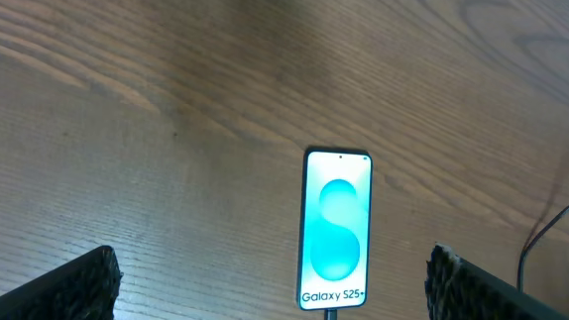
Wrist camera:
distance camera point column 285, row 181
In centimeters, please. It's about 31.7 centimeters away.
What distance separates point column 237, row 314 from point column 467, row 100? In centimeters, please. The distance is about 35.8 centimeters.
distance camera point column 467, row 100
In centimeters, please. The depth is 39.6 centimeters.
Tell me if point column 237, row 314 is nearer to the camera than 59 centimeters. yes
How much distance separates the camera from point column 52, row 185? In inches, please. Estimated at 10.0 inches.
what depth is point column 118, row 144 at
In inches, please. 10.6 inches.
